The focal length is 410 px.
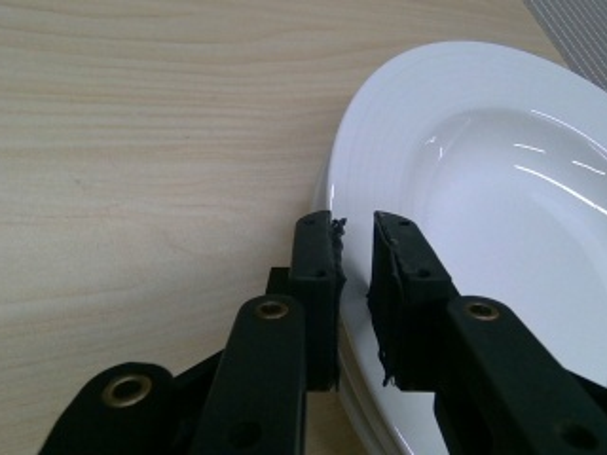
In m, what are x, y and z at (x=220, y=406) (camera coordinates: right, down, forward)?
(-0.011, 0.023, 0.053)

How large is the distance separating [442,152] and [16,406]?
17.7 centimetres

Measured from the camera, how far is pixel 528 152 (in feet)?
0.636

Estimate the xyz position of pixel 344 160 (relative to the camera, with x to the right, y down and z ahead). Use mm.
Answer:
(13, -22, 132)

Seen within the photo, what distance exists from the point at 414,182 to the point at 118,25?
157 mm

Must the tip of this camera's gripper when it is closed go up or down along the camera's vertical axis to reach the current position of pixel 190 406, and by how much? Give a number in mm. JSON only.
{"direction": "down", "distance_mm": 22}

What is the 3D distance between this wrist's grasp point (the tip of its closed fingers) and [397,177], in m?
0.047

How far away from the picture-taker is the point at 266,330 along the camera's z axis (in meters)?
0.067

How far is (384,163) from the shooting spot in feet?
0.474

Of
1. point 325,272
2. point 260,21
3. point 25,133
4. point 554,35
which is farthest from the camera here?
point 554,35

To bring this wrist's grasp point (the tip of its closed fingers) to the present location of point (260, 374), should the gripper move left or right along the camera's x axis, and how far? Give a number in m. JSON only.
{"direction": "left", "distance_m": 0.020}

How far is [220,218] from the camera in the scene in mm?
167

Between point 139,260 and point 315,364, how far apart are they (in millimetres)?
95

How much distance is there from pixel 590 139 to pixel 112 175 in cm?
21.5

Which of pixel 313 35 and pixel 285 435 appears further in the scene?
pixel 313 35

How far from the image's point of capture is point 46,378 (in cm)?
12.6

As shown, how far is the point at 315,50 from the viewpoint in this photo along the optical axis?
0.769 ft

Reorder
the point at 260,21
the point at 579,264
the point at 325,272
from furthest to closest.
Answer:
the point at 260,21 > the point at 579,264 > the point at 325,272

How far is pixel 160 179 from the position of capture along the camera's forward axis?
0.167 meters

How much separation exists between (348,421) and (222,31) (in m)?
0.196

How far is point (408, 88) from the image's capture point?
0.550 feet

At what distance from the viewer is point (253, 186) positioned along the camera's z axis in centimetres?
17.9

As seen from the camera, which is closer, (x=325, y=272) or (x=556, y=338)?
(x=325, y=272)

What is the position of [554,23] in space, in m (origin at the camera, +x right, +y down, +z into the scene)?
(0.226, -0.183, 0.358)

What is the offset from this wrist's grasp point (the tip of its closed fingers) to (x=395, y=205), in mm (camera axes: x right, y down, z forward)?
(17, -14, 28)

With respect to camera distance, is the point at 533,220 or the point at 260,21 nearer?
the point at 533,220

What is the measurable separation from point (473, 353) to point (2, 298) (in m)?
0.140
